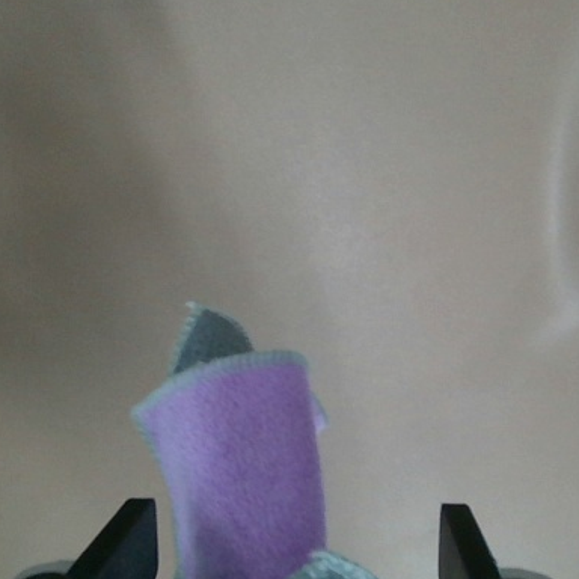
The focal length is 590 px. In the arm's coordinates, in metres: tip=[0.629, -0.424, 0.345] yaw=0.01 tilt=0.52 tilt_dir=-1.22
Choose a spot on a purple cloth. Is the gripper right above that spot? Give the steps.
Purple cloth: pixel (228, 428)
Where the gripper would land: (277, 430)
Gap right in the image ≈ -0.016 m
Gap up in the image ≈ 0.000 m
Image right, in the arm's axes = (cos(yaw), sin(yaw)) = (cos(0.01), sin(0.01)) = (1.000, 0.010)
Image up, in the arm's axes = (-sin(yaw), cos(yaw)) = (-0.010, 1.000)
Move = gap right * image right + gap up * image up = -0.016 * (1.000, 0.010) + 0.000 * (-0.010, 1.000) = (-0.016, 0.000) m
Goal = tip + move = (0.629, -0.424) + (-0.016, 0.000) = (0.613, -0.424) m
Distance to move = sqrt((-0.016)^2 + 0.000^2) = 0.016 m
Lined up (within 0.02 m)? 0.016 < 0.02, so yes
